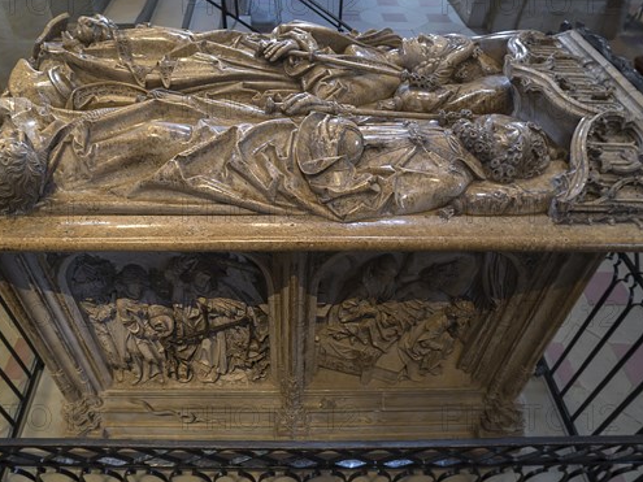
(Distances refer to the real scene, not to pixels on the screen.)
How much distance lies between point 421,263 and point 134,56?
5.43 ft

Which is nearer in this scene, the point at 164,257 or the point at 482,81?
the point at 164,257

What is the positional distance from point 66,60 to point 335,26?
3.34 m

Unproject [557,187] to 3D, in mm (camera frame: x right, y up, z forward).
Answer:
(838, 189, 1846)

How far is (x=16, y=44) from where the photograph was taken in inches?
148

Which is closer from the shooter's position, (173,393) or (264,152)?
(264,152)

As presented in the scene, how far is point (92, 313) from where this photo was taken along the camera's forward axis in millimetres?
2123

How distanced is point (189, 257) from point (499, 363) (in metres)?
1.49

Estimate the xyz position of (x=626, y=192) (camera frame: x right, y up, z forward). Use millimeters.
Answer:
(1059, 167, 1812)

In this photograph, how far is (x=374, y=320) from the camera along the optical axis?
2.27 meters

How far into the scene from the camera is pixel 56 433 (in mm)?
2621

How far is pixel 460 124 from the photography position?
203 centimetres

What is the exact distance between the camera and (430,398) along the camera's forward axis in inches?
101

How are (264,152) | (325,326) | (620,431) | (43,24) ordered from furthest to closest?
(43,24), (620,431), (325,326), (264,152)

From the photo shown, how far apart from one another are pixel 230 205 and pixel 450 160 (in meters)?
0.82

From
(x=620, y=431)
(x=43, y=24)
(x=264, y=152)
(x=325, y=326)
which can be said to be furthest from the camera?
(x=43, y=24)

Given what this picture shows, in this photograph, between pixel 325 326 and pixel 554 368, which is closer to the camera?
pixel 325 326

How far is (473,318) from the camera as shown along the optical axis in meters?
2.31

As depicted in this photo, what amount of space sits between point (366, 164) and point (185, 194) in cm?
67

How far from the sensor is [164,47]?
96.9 inches

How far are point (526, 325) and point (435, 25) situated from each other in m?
4.53

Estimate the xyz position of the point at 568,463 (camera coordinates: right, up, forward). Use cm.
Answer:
(76, -69, 160)

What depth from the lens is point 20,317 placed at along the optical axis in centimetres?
202
